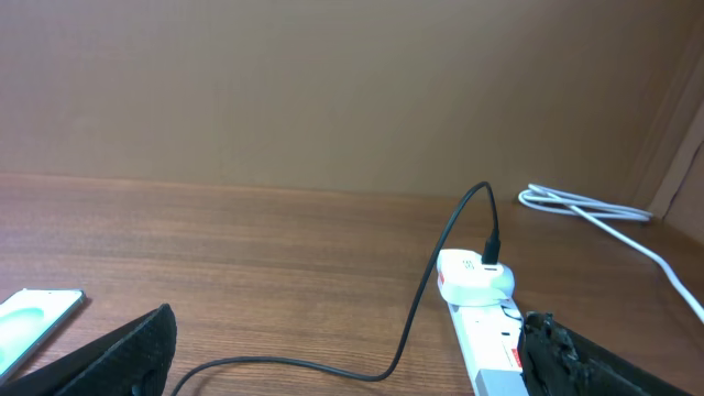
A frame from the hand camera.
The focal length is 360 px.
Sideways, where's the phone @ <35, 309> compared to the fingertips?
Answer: Left by 0.296 m.
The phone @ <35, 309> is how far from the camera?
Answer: 0.333 m.
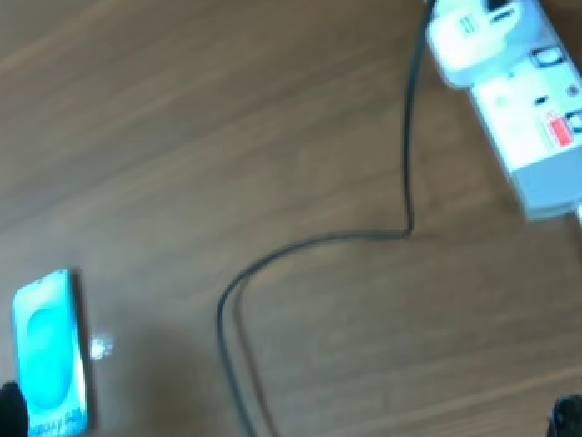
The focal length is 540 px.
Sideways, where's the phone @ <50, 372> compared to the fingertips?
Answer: Left by 0.205 m.
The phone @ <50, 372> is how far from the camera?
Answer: 0.461 m.
